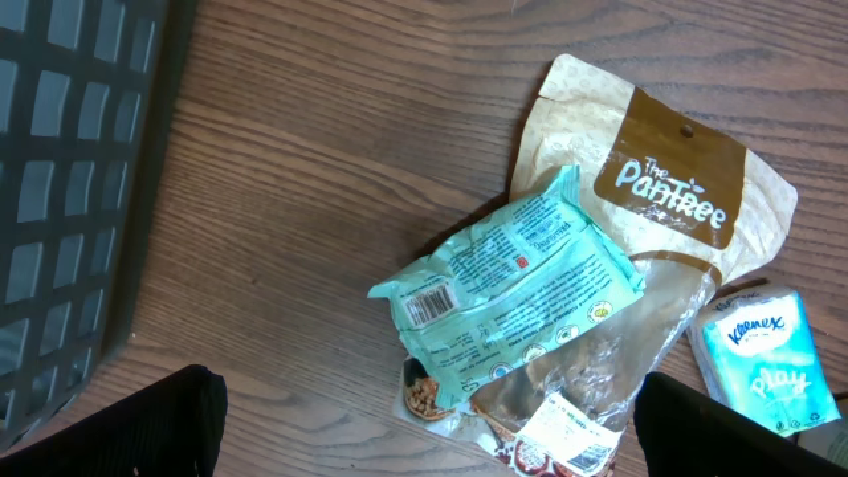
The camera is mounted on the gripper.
Best lateral move for the gripper to clear the brown PanTree pouch: left.
In the photo, the teal packet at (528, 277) appears, relative to the brown PanTree pouch, more to the left.
The answer for where the teal packet is vertically in the image relative to the brown PanTree pouch is down.
